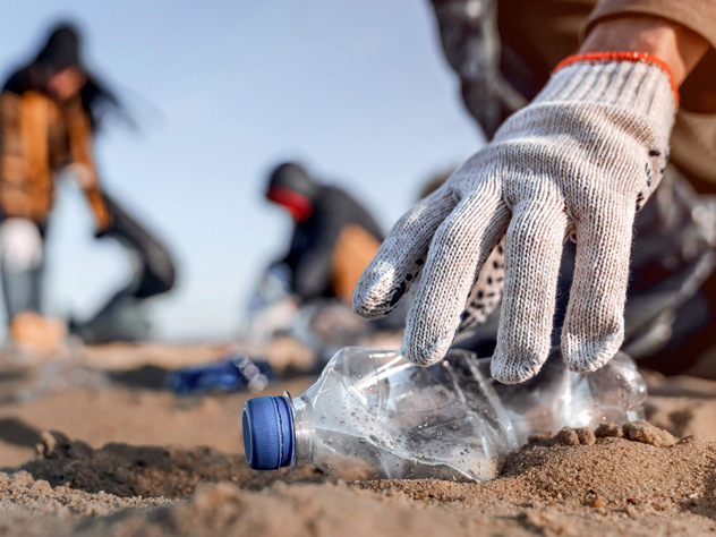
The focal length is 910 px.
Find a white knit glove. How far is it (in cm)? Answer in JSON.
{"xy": [537, 212], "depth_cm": 38.2}
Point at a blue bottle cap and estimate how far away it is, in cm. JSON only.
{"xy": [269, 433], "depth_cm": 37.2}
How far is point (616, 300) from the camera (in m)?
0.372
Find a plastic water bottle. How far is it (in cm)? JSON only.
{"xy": [429, 415], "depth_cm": 43.8}
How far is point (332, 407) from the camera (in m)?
0.417
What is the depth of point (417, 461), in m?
0.406
